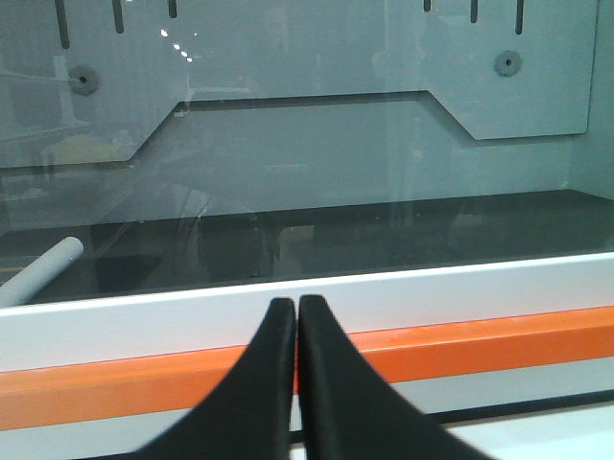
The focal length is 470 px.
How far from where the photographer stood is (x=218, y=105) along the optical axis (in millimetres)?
941

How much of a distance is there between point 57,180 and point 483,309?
88.6 cm

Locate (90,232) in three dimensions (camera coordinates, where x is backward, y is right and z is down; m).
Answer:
(-0.921, -0.403, 0.046)

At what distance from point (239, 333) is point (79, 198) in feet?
2.605

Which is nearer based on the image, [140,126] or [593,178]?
[140,126]

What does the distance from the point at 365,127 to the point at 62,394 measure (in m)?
0.834

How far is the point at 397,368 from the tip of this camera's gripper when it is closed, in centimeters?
18.3

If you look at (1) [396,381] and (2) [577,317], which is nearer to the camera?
(1) [396,381]

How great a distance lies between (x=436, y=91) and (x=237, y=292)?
32.62 inches

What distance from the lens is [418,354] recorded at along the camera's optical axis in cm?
28.1

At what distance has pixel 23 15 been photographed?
0.844 meters

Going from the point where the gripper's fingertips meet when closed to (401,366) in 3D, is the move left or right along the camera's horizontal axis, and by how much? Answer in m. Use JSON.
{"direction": "right", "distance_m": 0.062}

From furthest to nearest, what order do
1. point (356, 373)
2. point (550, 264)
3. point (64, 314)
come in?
point (550, 264), point (64, 314), point (356, 373)

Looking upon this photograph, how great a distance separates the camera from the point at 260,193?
1.005 metres

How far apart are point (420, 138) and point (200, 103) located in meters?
0.470

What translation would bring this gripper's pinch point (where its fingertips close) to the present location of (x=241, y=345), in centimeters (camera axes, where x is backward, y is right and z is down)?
(-16.7, -3.4, 5.3)

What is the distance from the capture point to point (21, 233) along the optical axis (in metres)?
0.941

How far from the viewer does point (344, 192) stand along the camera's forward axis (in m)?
1.028

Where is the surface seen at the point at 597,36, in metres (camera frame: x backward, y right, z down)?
(-0.992, 0.633, -0.363)

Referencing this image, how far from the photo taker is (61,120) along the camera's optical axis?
0.898 meters

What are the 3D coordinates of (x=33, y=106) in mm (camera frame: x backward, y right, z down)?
(-885, -494, -192)

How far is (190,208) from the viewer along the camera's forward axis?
995 mm

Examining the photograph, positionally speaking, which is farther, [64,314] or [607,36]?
[607,36]

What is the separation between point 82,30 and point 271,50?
1.146 feet

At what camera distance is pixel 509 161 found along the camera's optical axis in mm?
1056

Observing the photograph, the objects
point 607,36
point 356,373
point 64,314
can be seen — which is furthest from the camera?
point 607,36

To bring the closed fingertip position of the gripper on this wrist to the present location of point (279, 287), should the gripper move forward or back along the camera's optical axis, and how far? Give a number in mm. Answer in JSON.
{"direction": "forward", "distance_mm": 161}
